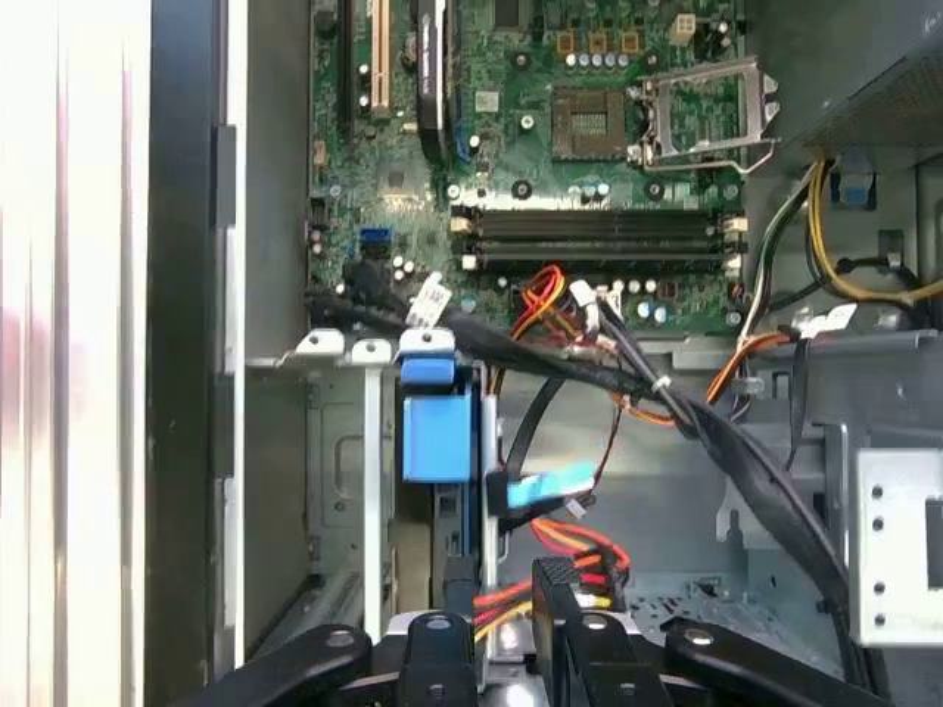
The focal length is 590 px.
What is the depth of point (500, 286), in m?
0.326
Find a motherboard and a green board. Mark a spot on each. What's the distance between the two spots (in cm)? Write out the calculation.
Motherboard: at (482, 128), depth ≈ 33.2 cm
Green board: at (372, 176), depth ≈ 33.1 cm
Difference in the image plane ≈ 6.8 cm
Depth difference = 33.2 - 33.1 = 0.1 cm
Straight-line distance = sqrt(difference in the image plane^2 + depth difference^2) = sqrt(6.8^2 + 0.1^2) = 6.8 cm
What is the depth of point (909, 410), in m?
0.205
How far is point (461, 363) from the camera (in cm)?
19.4
